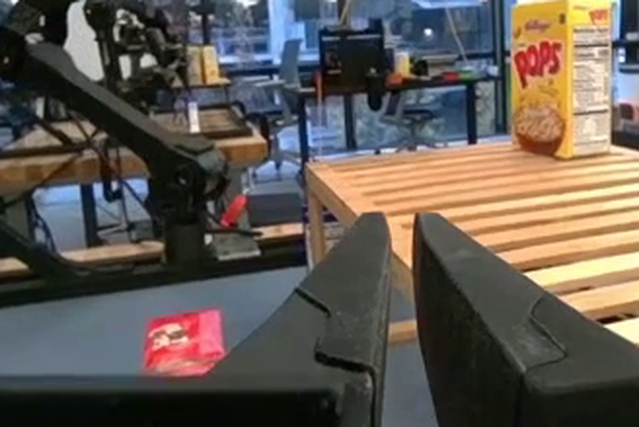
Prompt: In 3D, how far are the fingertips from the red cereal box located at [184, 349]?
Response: around 25.2 cm

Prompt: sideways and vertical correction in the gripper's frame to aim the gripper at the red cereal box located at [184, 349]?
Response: left 9.6 cm / down 15.9 cm

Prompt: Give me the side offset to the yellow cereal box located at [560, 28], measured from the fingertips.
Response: right 14.8 cm

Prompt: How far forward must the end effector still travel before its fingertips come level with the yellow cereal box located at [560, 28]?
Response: around 38.2 cm

